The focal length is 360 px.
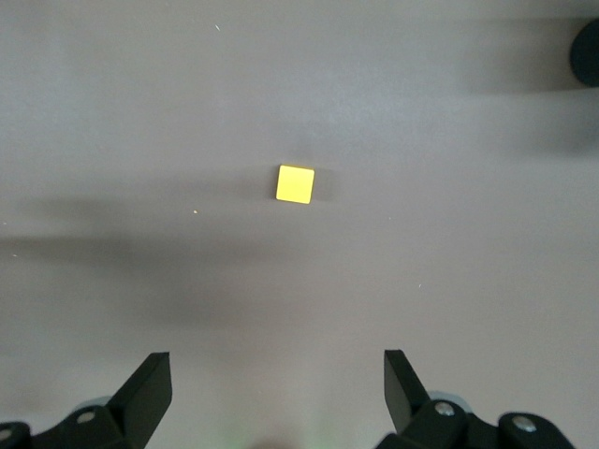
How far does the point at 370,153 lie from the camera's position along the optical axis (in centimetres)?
55.8

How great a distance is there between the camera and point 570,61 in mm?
523

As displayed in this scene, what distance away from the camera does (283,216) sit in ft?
1.910

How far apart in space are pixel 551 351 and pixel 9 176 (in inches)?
37.68

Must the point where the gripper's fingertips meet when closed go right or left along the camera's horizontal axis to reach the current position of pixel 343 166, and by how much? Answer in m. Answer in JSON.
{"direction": "right", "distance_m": 0.075}

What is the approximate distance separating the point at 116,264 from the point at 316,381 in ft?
1.327

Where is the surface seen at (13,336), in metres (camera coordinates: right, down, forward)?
(-0.511, 0.196, 0.637)

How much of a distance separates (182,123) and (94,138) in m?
0.141

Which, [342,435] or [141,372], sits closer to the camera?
[141,372]

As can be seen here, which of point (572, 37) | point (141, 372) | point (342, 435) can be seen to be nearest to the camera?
point (141, 372)

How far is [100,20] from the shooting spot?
515mm

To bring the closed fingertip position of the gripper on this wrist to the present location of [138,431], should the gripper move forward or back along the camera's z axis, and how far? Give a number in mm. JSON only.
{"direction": "back", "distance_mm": 40}

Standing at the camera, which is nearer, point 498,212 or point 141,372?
point 141,372

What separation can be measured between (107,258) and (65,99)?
0.254 m

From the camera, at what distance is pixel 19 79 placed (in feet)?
1.753

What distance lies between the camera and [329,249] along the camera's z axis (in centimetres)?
59.4

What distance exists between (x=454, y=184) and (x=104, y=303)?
2.020ft

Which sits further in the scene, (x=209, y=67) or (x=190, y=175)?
(x=190, y=175)

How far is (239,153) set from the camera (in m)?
0.559

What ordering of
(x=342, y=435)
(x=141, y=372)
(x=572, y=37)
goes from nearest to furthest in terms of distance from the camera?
(x=141, y=372)
(x=572, y=37)
(x=342, y=435)

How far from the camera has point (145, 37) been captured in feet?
1.708

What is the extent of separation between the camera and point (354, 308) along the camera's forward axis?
619mm

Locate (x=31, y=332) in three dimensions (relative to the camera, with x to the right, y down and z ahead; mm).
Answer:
(-479, 189, 635)

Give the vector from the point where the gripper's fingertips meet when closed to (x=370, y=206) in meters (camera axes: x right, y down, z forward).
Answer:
(0.119, -0.091, 0.413)

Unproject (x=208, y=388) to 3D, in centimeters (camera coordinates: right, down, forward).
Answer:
(-17.1, 29.8, 65.9)

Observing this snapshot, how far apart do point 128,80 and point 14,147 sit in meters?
0.212

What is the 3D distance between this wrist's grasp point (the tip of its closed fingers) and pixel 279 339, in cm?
49.1
